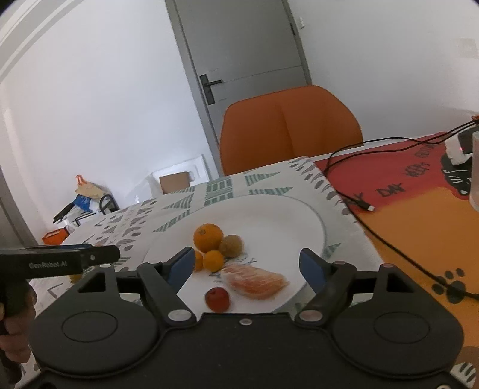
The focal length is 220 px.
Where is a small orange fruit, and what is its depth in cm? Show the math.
Position in the image: (208, 235)
Edges: (200, 251), (213, 224)
Apparent size = √((213 − 200)² + (251 − 224)²) = 30 px
Real size ≈ 3.7 cm
Depth = focal length × real size / apparent size = 220 × 3.7 / 30 = 27.1 cm
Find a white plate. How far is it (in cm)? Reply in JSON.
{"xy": [275, 227], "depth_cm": 27.1}
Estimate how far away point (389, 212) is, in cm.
25.7
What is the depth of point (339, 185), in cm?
36.1
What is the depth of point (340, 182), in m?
0.368
